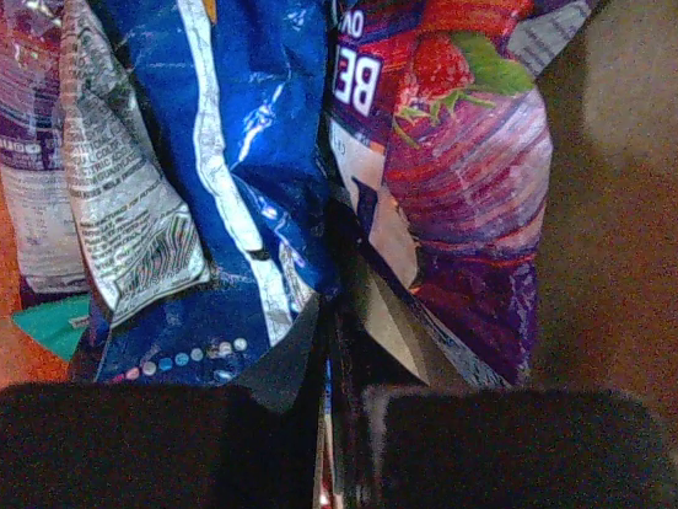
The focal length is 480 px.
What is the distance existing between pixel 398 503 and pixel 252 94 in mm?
120

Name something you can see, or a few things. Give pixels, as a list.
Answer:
- blue chip bag (254, 130)
- glossy purple berry packet (463, 191)

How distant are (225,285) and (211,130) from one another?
0.253 ft

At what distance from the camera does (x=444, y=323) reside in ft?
0.347

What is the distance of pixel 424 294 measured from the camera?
10.9cm

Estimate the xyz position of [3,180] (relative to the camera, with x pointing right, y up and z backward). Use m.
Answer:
(-0.133, 0.029, -0.185)

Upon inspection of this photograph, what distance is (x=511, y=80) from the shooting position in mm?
77

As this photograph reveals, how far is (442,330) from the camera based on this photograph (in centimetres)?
10.7

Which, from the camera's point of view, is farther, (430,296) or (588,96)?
(430,296)

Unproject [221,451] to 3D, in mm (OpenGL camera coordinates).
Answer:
(-8, -13, -31)

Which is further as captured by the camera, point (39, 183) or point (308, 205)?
point (39, 183)

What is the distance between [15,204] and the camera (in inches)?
7.52

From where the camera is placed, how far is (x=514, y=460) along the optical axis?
31mm

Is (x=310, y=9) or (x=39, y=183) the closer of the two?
(x=310, y=9)

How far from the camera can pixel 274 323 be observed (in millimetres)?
202

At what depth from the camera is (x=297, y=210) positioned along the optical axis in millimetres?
149

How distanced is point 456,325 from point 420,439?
7.3 centimetres
